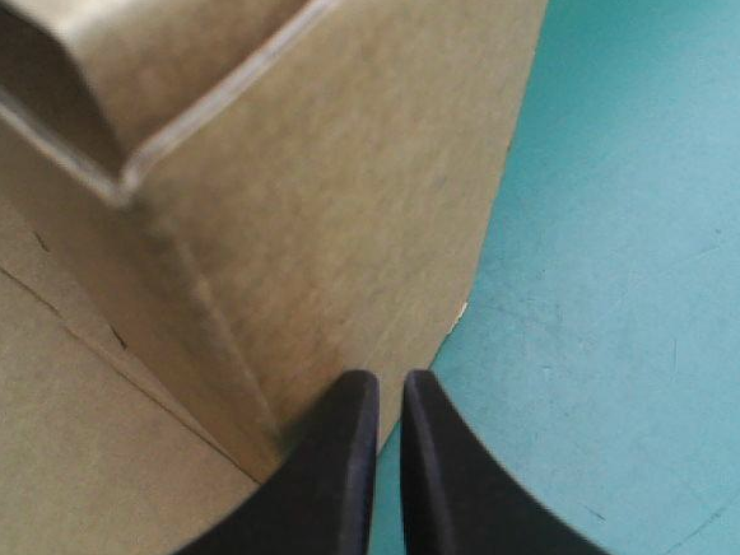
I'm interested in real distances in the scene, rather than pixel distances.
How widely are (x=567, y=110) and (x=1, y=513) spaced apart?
26.5 cm

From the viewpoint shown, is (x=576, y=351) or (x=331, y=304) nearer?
(x=331, y=304)

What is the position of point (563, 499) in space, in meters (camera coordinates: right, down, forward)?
(0.063, 0.073, 0.210)

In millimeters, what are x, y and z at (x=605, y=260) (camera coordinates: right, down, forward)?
(91, -7, 243)

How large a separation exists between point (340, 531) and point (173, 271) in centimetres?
3.3

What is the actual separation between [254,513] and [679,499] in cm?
18.1

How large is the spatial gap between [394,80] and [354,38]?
0.045 ft

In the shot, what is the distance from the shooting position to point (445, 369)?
9.02 inches

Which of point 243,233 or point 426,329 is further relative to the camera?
point 426,329

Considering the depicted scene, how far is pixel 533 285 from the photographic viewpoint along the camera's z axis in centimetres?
24.0

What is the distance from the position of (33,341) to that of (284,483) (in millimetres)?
199

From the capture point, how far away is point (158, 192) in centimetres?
5.5

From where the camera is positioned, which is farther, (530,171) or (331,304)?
(530,171)

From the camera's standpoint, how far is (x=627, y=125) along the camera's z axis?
0.269 metres

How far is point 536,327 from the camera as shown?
0.234 meters

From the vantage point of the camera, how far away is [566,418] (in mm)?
220

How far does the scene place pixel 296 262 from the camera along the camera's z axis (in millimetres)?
82

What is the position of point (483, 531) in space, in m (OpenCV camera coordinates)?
(0.012, 0.028, 0.071)

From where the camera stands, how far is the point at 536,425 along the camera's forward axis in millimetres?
219

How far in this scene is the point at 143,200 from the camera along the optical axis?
5.5 cm

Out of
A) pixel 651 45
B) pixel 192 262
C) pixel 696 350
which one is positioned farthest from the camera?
pixel 651 45

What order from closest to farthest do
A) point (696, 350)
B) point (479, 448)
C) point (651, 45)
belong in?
point (479, 448) < point (696, 350) < point (651, 45)
